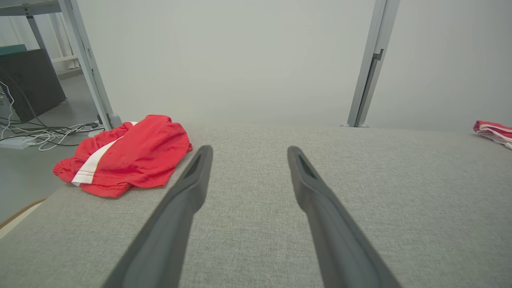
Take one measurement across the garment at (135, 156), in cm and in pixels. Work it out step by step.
Real span ≈ 19.8 cm
Endpoints: (61, 179), (188, 140)
Span in the image = √((188 - 61)² + (179 - 140)²) = 133 px
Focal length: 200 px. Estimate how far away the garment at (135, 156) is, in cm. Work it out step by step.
Distance = focal length × real span / span in the image = 200 × 19.8 / 133 = 29.8 cm
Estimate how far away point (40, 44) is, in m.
1.425
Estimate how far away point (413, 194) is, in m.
0.246
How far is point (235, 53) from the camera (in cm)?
64.8
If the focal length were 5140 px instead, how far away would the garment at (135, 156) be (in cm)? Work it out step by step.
Distance = focal length × real span / span in the image = 5140 × 19.8 / 133 = 765.2 cm
